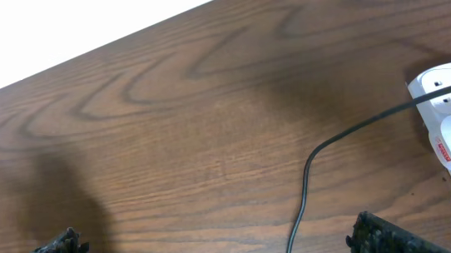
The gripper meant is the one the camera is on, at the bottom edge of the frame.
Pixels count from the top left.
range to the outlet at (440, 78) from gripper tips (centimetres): 30.8
